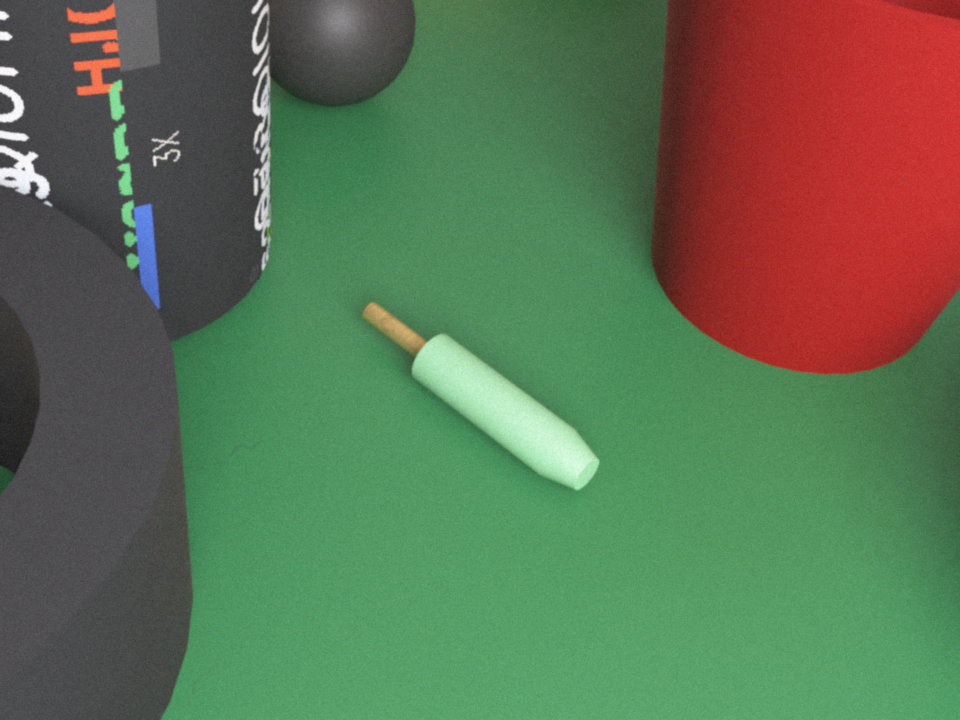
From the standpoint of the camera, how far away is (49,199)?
0.712 feet

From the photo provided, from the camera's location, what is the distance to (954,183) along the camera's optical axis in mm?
226

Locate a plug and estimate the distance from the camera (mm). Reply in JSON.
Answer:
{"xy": [492, 403], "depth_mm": 242}

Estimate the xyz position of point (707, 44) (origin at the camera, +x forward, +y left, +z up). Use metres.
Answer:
(0.230, -0.040, 0.056)

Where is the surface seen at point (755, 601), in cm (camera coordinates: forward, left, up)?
(22.8, -4.9, -4.3)

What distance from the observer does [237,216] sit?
24.3 cm

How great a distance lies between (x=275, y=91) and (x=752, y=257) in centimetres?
13.3

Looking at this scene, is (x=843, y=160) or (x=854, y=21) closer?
(x=854, y=21)

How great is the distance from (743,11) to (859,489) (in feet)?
0.31

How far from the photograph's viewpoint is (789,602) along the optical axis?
22.9 cm

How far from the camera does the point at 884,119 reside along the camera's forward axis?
0.21m

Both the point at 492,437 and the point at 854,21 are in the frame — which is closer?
the point at 854,21

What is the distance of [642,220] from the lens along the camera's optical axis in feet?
0.99

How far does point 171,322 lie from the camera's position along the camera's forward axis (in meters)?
0.24

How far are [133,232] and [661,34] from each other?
18.8cm

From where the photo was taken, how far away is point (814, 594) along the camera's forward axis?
0.23 metres

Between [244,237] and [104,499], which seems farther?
[244,237]

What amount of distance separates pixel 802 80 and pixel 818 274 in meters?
0.04
